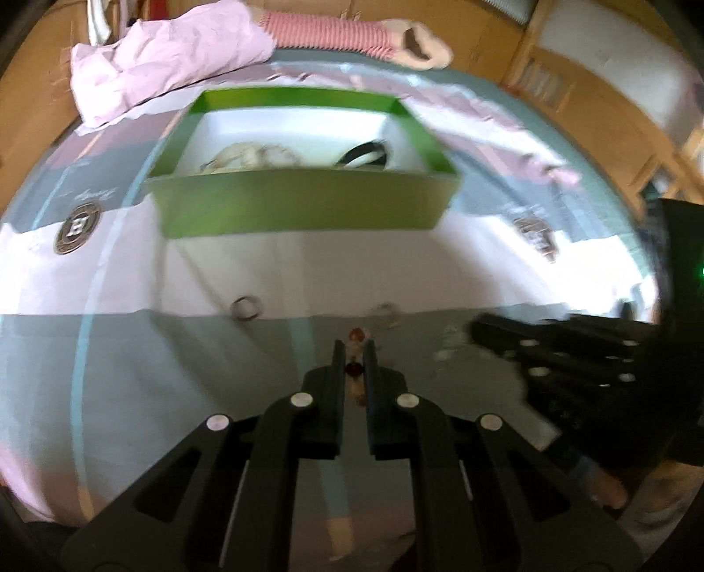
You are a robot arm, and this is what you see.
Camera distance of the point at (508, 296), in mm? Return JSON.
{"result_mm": 252}
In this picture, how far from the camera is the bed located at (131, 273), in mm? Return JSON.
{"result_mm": 182}
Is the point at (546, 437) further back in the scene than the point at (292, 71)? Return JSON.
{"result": false}
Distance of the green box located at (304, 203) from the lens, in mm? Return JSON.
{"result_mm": 214}
